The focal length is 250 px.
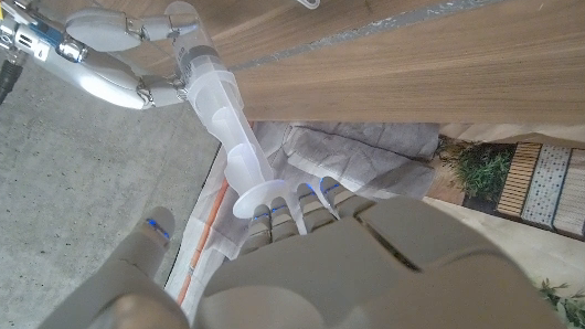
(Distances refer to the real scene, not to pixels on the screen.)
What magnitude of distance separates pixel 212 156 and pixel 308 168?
51.1 centimetres

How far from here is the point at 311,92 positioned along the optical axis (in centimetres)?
57.9

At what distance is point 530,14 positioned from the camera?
0.28 metres

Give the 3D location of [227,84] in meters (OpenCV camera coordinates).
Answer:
(-0.075, -0.084, 0.283)

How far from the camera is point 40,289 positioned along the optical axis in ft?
2.19

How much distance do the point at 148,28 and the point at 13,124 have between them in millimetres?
668

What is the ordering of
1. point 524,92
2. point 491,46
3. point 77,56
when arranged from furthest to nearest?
point 524,92
point 491,46
point 77,56

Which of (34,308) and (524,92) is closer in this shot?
(524,92)

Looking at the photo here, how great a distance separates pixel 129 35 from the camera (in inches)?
9.85

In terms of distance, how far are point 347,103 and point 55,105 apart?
0.79 metres

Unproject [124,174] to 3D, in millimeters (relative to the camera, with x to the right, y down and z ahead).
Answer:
(-566, 33, 794)

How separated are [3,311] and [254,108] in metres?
0.87

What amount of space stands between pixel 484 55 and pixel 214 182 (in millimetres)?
836

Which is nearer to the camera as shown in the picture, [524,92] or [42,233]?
[524,92]

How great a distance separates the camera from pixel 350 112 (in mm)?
604

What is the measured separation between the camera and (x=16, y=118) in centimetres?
60.6

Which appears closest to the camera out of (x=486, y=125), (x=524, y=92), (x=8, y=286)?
(x=524, y=92)

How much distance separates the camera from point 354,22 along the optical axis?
1.179ft

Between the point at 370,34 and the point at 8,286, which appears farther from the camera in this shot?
the point at 8,286

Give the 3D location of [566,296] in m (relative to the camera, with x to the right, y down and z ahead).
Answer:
(0.355, 0.158, 0.338)

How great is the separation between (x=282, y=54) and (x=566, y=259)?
51.4 cm

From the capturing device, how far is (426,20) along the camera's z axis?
0.32 metres

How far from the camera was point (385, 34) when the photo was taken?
36.1 cm
